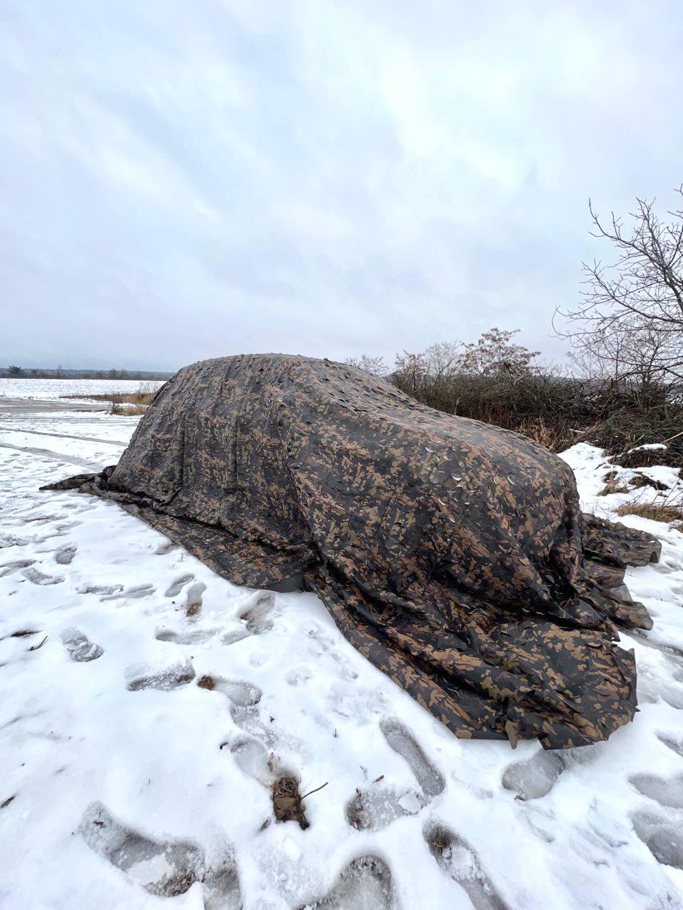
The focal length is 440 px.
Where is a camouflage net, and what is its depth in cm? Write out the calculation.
Position in the image: (400, 537)
Edge pixels: (154, 400), (632, 669)
Apparent size = sqrt((632 - 154)^2 + (669 - 400)^2) = 548 px
True size ≈ 330.0 cm
Depth = focal length * true size / apparent size = 440 * 330.0 / 548 = 265.0 cm
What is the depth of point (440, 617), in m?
2.434
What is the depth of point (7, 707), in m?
1.909
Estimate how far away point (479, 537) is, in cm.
240.0
